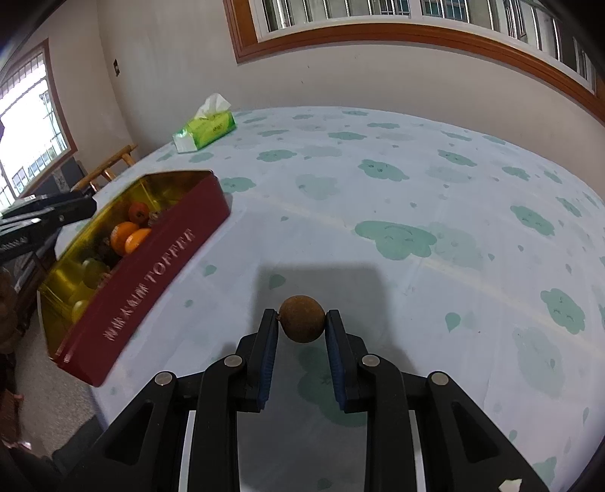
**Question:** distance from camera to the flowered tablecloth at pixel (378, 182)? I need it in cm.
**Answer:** 23.9 cm

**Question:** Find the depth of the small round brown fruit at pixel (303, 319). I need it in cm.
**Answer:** 11.5 cm

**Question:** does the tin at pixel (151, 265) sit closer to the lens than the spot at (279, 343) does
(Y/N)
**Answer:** N

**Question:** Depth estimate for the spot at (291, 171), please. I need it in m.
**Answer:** 0.282 m

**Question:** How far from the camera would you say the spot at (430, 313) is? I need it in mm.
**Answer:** 130 mm

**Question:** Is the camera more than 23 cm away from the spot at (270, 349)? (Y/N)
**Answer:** N

